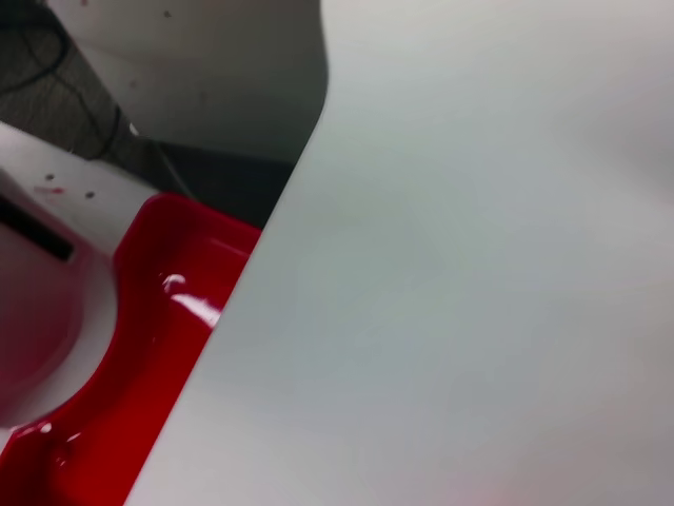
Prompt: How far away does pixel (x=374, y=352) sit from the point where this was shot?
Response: 20.8 centimetres.

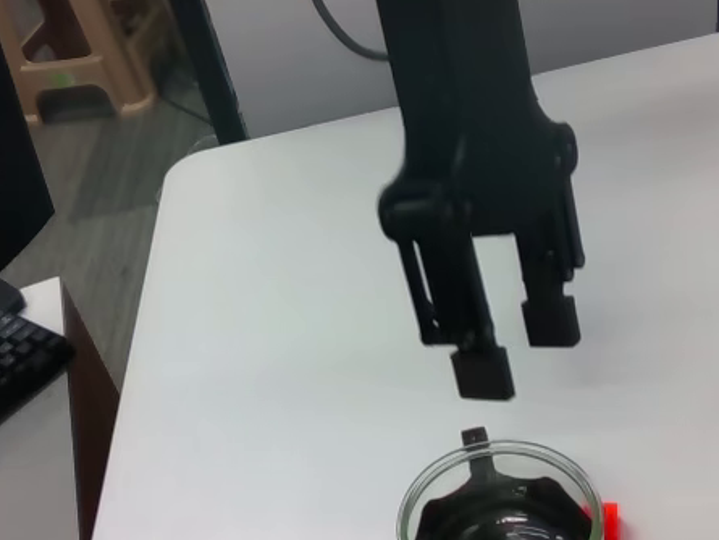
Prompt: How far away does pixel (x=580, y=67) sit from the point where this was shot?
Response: 68.1 centimetres.

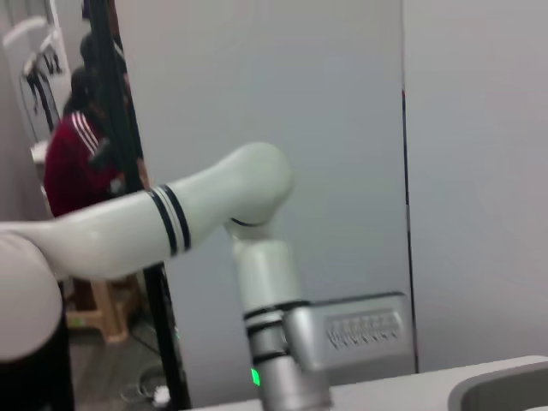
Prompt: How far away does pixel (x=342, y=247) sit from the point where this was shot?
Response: 80.6 centimetres.

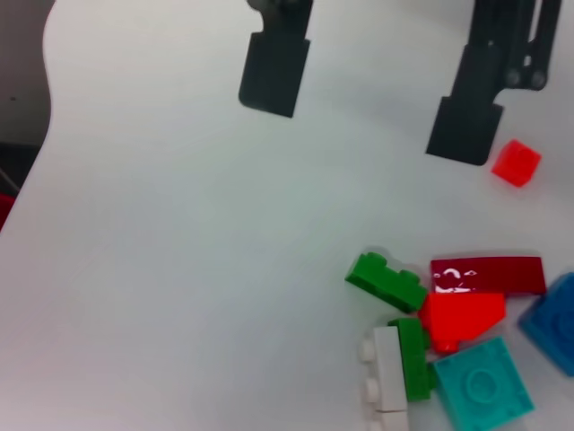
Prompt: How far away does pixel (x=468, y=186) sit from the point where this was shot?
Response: 25.4 centimetres.

